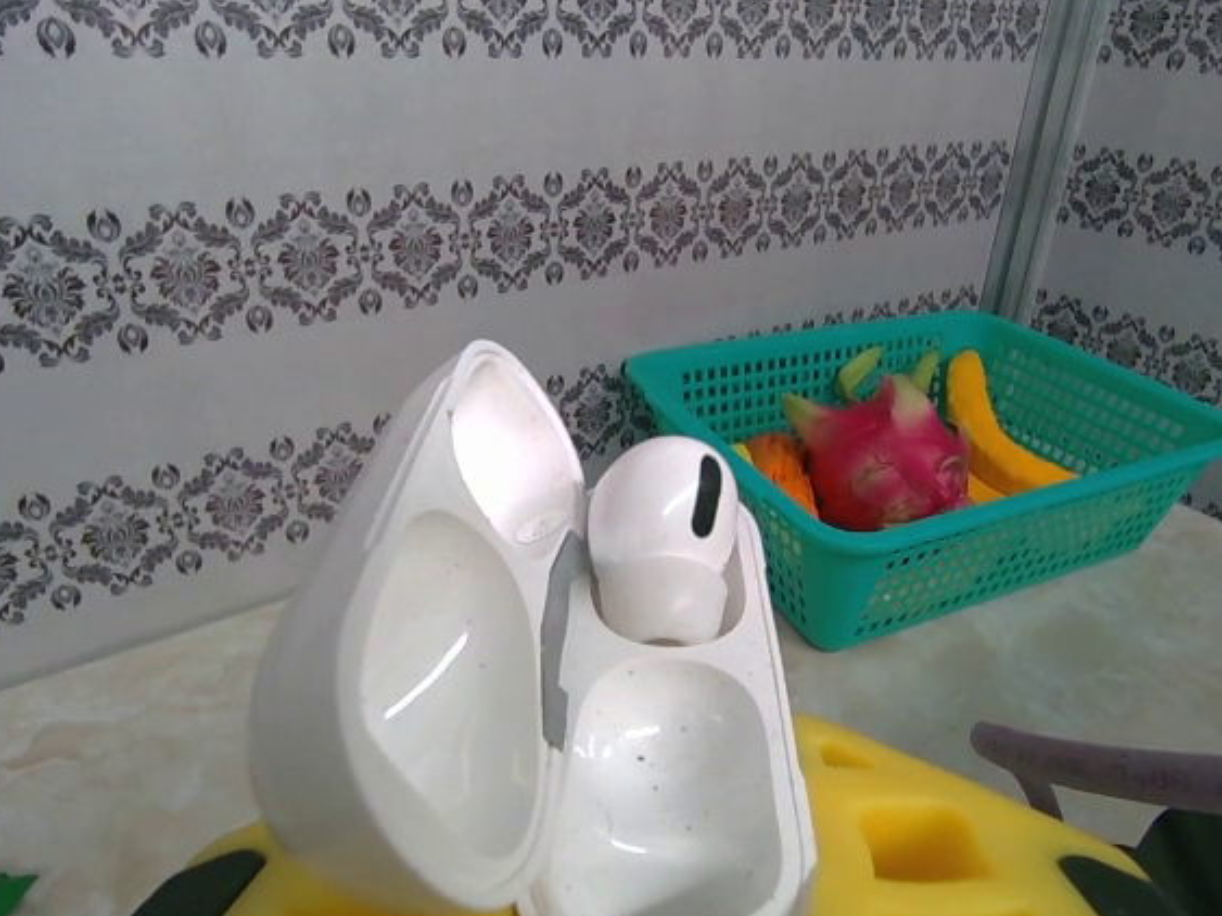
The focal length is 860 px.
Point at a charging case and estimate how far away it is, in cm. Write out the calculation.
Pixel: (558, 771)
Opposite edges: (318, 568), (807, 803)
Span in pixels = √((807 - 318)² + (803 - 568)²) = 543 px
Physical span ≈ 4.0 cm
Depth = focal length × physical span / span in pixels = 860 × 4.0 / 543 = 6.3 cm
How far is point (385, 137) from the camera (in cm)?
45.1
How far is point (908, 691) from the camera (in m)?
0.473
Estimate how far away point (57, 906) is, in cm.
34.2
